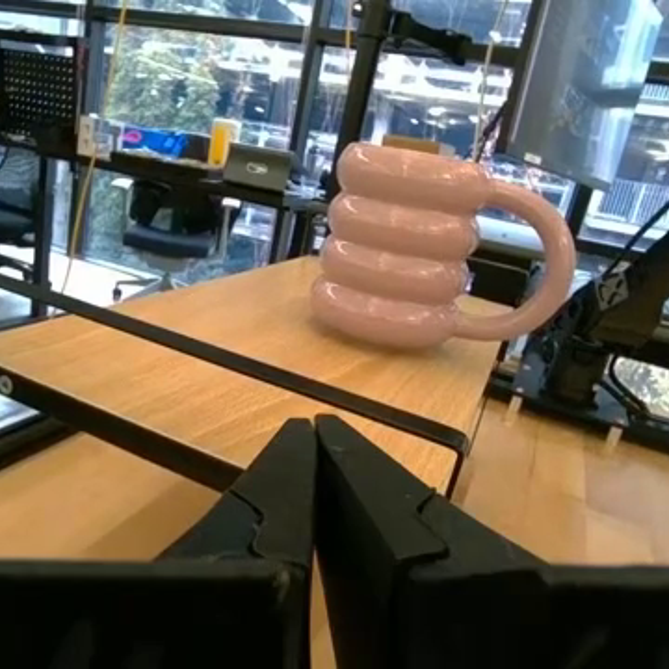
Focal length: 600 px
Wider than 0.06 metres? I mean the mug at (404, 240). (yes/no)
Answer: Yes.
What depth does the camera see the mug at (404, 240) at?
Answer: Looks like 30 centimetres.
